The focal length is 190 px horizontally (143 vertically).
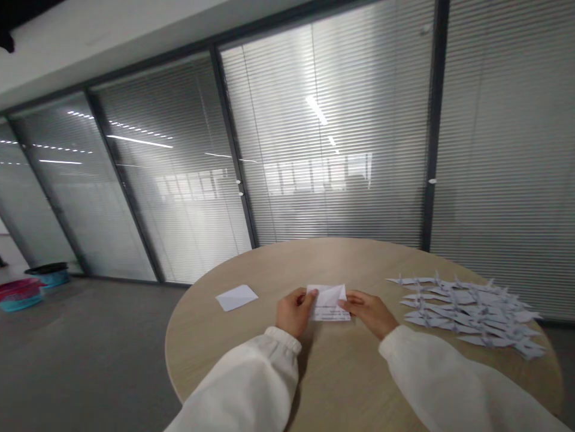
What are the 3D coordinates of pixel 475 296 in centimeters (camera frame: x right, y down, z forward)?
(43.5, 24.8, 42.4)

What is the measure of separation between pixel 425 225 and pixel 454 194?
0.812ft

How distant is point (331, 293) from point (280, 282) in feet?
0.737

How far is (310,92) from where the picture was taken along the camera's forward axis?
1.037 metres

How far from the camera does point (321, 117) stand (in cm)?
107.8

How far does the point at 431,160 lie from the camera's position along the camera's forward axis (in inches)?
37.28

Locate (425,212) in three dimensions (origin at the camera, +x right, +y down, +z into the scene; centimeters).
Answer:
(76.4, -2.7, 102.8)

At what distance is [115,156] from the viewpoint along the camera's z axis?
165.6cm

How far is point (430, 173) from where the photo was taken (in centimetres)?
96.2

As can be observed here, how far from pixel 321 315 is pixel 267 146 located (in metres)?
1.176

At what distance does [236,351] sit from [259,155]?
1.248 meters

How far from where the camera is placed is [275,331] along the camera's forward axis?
318 mm

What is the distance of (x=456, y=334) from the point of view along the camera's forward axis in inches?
13.28

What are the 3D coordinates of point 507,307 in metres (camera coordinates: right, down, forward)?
(0.459, 0.254, 0.380)

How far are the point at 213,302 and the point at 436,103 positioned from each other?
1.335m

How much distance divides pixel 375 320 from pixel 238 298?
0.346 m

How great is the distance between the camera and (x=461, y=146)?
90.8 centimetres

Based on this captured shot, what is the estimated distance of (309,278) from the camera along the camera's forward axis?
60.2 centimetres
